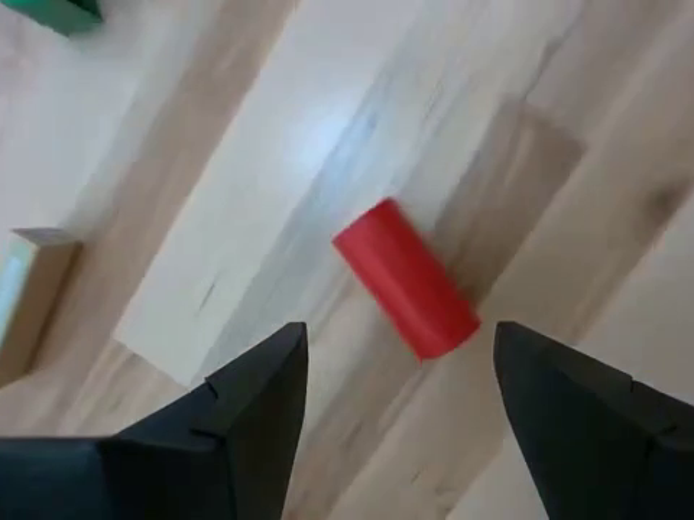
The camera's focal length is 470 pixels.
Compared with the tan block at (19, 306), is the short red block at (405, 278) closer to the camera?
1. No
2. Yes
2

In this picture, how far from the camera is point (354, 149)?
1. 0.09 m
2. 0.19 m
2

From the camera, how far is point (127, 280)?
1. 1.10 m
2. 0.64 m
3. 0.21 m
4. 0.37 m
3

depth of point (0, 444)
0.04 m.

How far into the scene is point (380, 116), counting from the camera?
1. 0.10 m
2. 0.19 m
2

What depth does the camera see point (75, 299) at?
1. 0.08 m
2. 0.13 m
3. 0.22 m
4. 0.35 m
3

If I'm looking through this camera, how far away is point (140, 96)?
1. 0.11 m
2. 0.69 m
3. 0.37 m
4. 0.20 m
4

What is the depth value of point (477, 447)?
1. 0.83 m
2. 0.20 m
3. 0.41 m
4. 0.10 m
2

